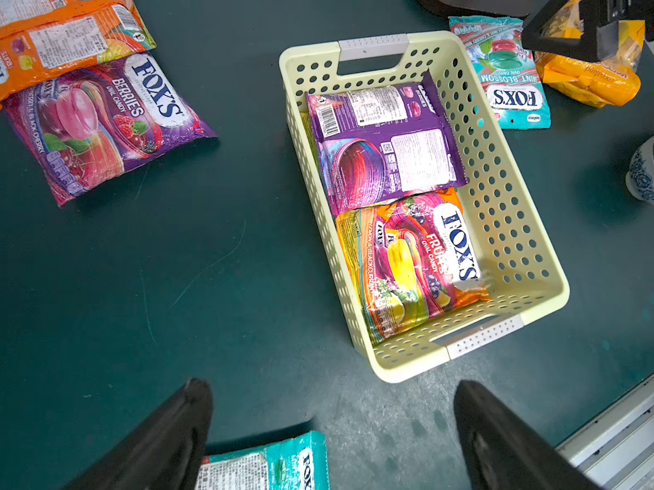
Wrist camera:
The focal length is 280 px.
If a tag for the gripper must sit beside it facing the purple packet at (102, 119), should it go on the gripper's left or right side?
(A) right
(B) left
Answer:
B
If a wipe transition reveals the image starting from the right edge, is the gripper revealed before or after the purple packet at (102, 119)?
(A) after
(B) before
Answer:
B
